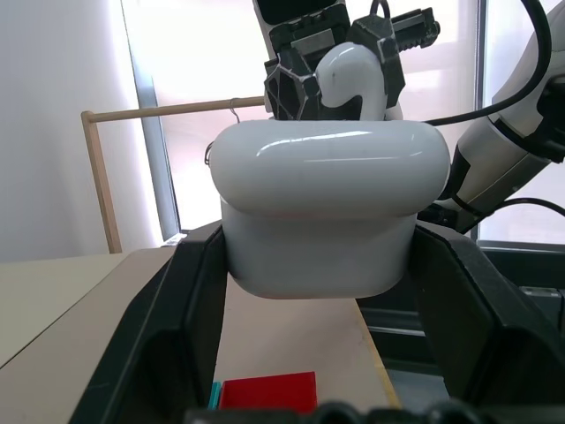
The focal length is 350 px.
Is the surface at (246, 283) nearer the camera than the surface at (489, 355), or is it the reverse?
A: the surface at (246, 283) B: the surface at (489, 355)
B: the surface at (489, 355)
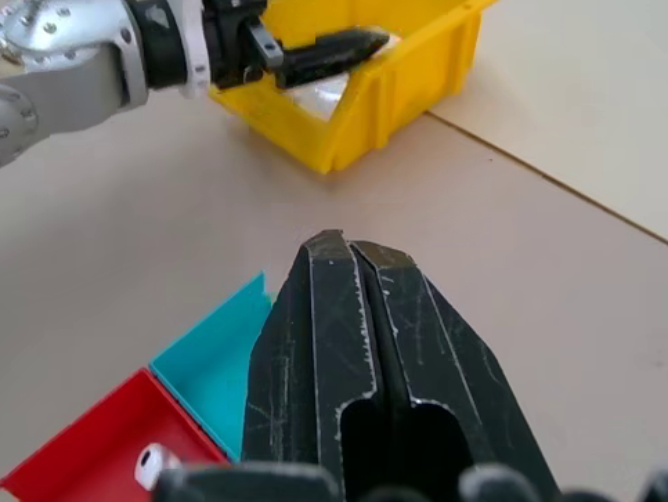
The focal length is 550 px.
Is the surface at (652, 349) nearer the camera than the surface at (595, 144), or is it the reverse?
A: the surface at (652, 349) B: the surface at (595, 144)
A: the surface at (652, 349)
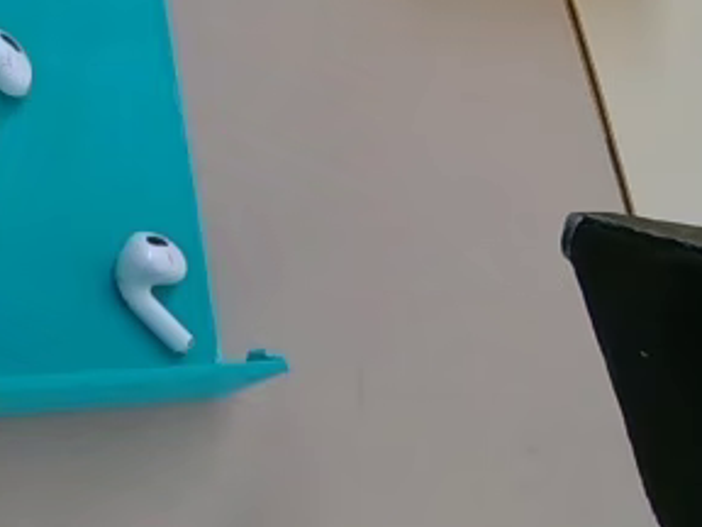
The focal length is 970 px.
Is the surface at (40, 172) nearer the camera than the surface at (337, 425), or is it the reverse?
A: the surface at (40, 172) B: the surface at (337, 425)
A: the surface at (40, 172)
